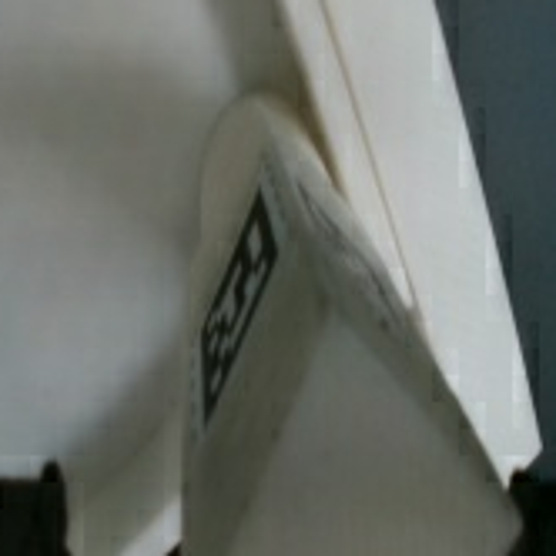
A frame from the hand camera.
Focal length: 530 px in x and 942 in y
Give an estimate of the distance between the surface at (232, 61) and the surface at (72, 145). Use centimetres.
About 4.4 cm
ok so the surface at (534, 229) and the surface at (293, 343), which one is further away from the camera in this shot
The surface at (534, 229)
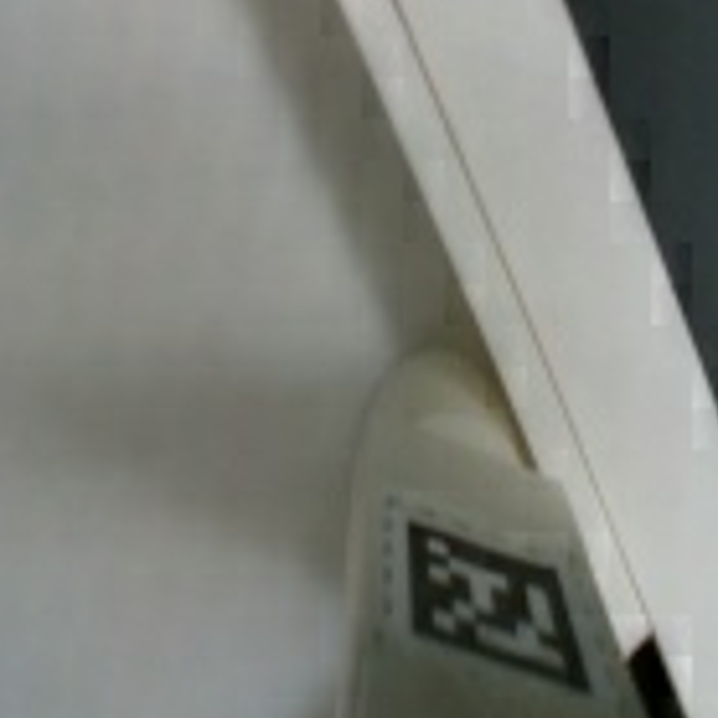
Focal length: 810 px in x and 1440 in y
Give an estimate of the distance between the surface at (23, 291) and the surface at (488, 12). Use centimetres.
About 9.0 cm
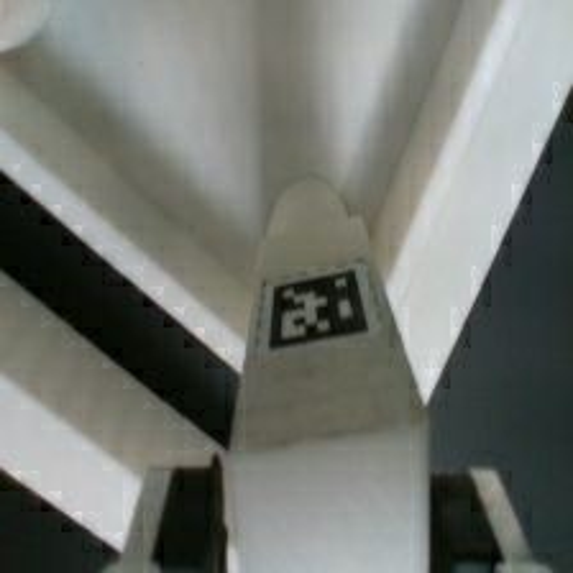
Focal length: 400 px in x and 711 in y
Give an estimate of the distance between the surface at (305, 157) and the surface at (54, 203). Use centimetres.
About 8.1 cm
